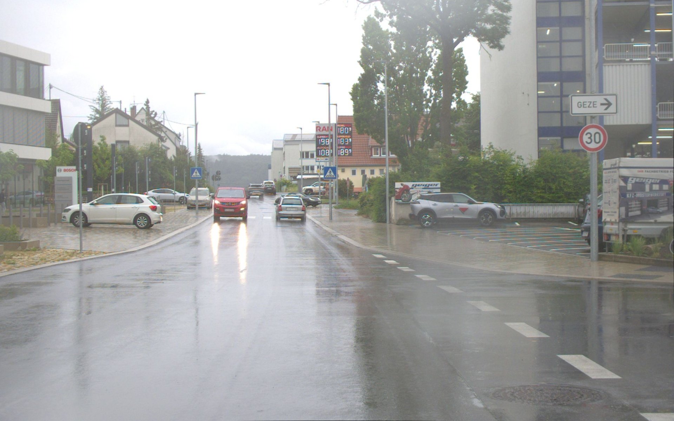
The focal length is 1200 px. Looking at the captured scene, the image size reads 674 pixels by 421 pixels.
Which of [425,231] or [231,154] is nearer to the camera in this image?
[425,231]

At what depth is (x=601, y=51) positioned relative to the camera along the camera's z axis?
65.7 meters

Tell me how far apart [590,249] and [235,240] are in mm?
39663

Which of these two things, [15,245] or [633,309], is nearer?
[633,309]

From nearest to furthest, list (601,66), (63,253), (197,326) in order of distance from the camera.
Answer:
(63,253), (601,66), (197,326)

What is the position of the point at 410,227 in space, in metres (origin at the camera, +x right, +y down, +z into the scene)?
(3.66, 1.04, 58.36)

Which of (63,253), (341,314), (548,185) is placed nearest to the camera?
(63,253)

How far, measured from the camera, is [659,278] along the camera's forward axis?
2567 centimetres

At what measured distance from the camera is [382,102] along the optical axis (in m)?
71.9

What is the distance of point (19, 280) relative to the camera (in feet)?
68.7

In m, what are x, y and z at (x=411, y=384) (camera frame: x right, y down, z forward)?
(0.60, 1.40, 9.47)

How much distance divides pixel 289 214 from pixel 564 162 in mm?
17124

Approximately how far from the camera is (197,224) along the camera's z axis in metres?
79.8

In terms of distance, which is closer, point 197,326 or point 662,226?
point 662,226

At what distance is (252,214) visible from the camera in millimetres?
68517

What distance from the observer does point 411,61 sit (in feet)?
230

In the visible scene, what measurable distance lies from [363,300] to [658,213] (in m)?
44.5

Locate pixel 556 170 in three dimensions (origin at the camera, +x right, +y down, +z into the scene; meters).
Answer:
(10.61, -1.69, 57.60)

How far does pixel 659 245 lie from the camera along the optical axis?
2507cm

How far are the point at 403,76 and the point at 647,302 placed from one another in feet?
158

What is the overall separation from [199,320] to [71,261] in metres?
53.2

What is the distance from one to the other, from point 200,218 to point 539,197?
28820 millimetres

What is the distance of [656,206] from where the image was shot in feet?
85.8
